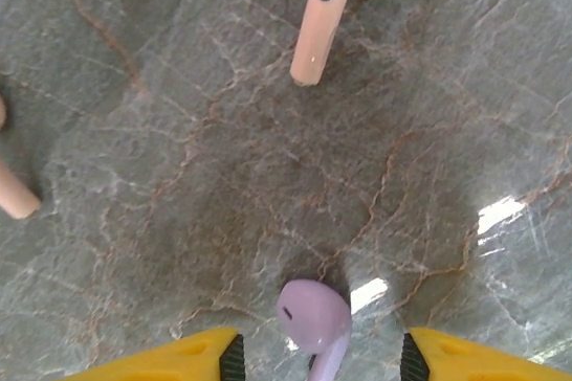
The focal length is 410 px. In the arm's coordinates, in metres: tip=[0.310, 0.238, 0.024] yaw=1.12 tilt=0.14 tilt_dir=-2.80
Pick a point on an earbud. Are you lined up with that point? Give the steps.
Earbud: pixel (315, 318)
Going straight down, the gripper lands at: (323, 346)
Offset right in the picture ≈ -0.002 m
Offset up in the picture ≈ 0.009 m
Picture right, in the arm's axes = (cos(yaw), sin(yaw)) = (cos(1.12), sin(1.12)) = (0.436, 0.900)
Picture up, in the arm's axes = (-sin(yaw), cos(yaw)) = (-0.900, 0.436)
Move = offset right × picture right + offset up × picture up = -0.002 × (0.436, 0.900) + 0.009 × (-0.900, 0.436) = (-0.009, 0.002) m
New position = tip + move = (0.310, 0.238) + (-0.009, 0.002) = (0.301, 0.240) m
Length of the move = √((-0.009)² + 0.002²) = 0.009 m
Lined up (within 0.02 m)? 0.009 < 0.02, so yes
